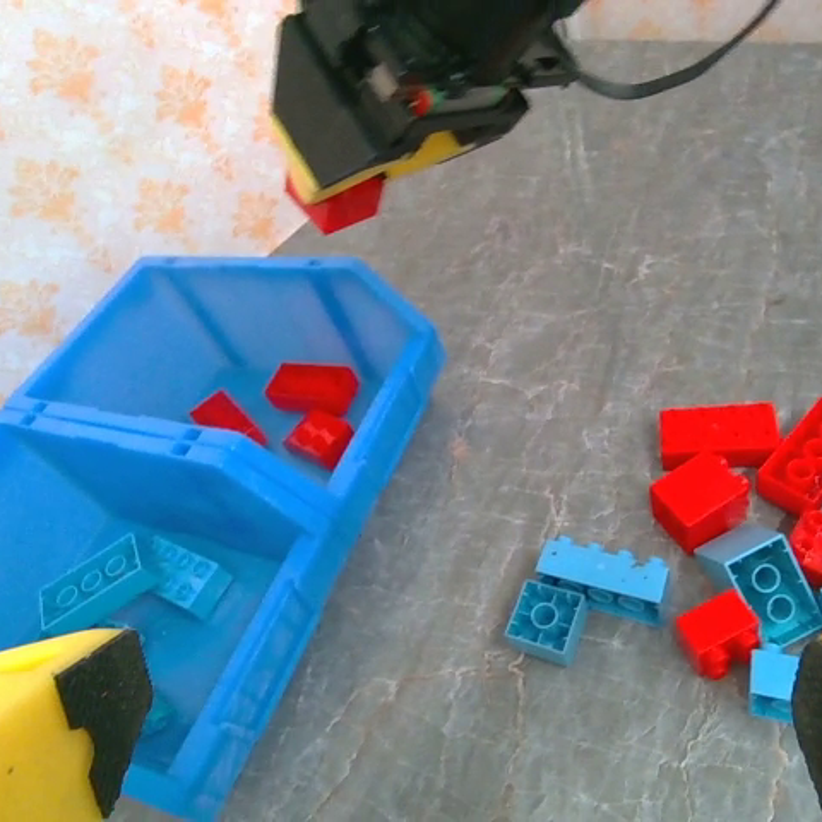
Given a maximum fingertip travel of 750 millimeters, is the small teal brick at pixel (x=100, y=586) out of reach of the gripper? No.
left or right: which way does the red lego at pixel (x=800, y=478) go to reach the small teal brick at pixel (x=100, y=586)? Left.
